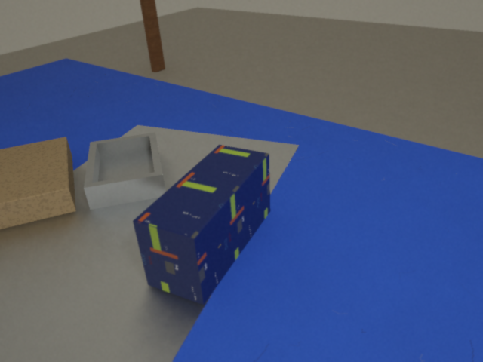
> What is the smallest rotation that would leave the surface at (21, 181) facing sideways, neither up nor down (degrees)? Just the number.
90
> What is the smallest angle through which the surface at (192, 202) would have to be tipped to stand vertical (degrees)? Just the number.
90
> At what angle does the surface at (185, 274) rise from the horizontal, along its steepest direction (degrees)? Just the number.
90
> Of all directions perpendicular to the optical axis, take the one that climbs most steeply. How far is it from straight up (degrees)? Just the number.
32
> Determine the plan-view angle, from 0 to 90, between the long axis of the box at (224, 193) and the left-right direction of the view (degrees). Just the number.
64
